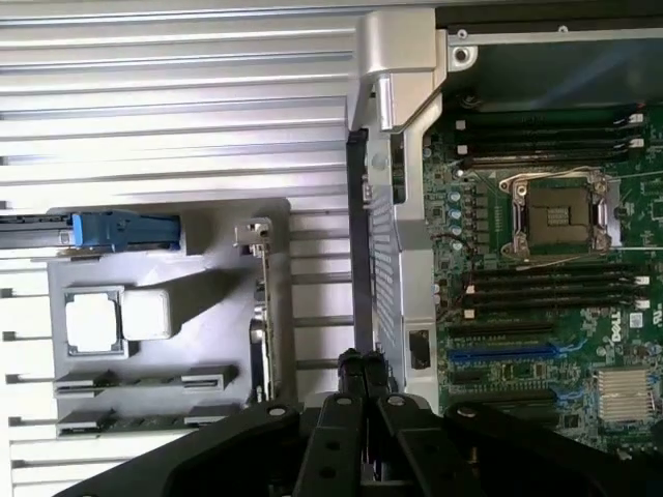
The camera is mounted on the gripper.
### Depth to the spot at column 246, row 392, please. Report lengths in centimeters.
36.3 centimeters

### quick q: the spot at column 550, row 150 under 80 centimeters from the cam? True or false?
true

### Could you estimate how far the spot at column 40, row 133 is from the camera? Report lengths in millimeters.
366 millimeters

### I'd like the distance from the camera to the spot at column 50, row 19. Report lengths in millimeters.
364 millimeters

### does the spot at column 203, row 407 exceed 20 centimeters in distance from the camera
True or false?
true

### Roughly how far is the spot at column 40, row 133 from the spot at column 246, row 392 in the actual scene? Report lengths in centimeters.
30.0 centimeters

